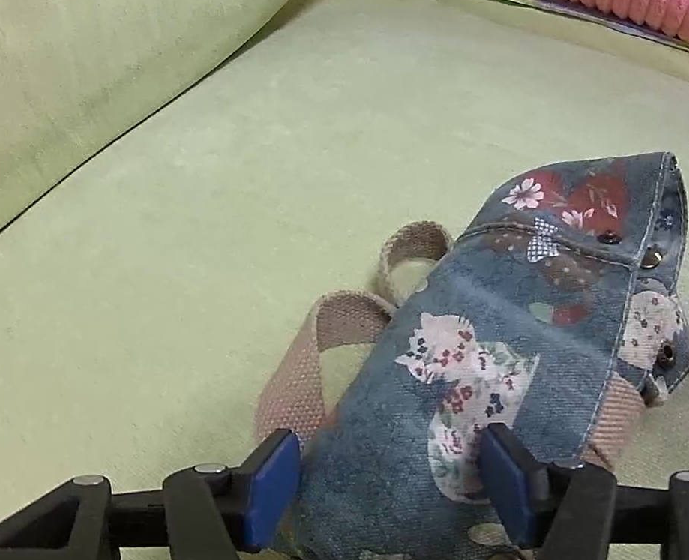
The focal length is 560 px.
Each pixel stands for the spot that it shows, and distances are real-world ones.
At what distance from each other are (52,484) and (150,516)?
0.516 feet

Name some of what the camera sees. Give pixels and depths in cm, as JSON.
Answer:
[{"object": "green sofa seat", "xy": [164, 245], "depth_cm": 30.0}, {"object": "shopping bag", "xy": [494, 350], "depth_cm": 16.0}, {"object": "backrest", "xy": [14, 13], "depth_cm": 28.8}]

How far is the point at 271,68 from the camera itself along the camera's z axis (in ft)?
1.437

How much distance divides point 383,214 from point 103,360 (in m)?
0.159

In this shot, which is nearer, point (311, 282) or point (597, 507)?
point (597, 507)

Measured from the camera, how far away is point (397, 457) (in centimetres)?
14.5

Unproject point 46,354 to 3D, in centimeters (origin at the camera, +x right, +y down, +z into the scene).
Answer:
(-15.4, 3.5, 25.9)

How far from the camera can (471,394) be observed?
154 mm

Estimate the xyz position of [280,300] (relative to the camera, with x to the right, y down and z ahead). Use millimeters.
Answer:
(-30, 9, 261)

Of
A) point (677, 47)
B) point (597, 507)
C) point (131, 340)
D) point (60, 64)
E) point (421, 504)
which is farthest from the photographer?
point (677, 47)

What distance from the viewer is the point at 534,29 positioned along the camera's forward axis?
0.475 meters

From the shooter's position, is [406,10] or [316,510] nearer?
[316,510]

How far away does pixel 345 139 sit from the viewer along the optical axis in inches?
13.62

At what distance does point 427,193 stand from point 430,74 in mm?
146

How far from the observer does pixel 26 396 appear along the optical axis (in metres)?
0.243

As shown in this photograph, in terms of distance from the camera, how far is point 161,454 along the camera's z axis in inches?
8.39

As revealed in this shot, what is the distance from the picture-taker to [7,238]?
0.335m

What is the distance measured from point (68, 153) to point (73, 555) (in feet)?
1.198
